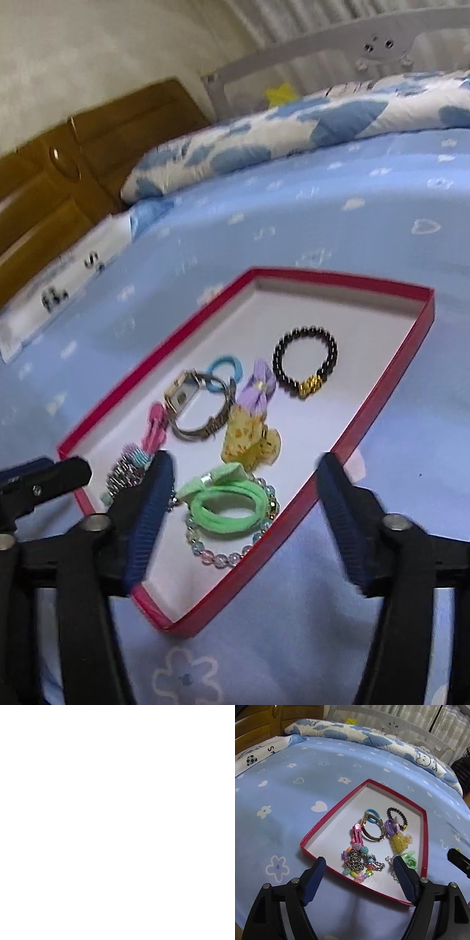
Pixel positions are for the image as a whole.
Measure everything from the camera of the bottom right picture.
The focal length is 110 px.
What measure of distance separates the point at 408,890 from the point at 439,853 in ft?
0.853

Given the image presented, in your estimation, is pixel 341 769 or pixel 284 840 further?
pixel 341 769

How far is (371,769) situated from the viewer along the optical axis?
44.1 cm

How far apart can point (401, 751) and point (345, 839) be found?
958 millimetres

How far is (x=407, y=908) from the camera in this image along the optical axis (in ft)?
0.425

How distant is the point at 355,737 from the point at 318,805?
847mm

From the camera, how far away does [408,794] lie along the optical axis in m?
0.383

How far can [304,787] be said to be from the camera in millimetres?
289

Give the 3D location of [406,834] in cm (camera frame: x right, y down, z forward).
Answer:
(11.2, 2.5, 21.1)

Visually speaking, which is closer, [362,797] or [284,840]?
[284,840]

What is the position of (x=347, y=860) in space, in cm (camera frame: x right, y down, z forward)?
(-0.9, 6.0, 16.8)

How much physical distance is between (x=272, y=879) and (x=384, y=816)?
272 millimetres

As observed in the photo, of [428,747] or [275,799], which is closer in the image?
[275,799]

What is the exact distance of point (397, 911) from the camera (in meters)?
0.126

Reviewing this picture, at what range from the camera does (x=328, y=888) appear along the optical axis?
0.140 metres

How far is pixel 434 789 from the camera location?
0.525 meters

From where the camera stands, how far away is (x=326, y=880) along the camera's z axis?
0.147 meters
